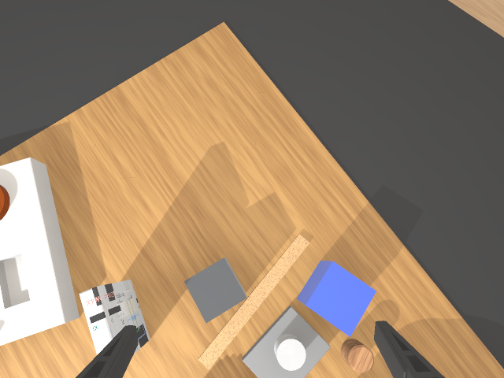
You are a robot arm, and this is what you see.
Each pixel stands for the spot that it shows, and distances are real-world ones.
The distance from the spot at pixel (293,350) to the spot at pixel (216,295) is 7.5 cm.
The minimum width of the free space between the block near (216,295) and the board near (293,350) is 3.6 cm.
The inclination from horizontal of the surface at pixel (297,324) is 0°.
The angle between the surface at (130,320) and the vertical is 0°.
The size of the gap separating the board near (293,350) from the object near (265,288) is 1.6 cm.
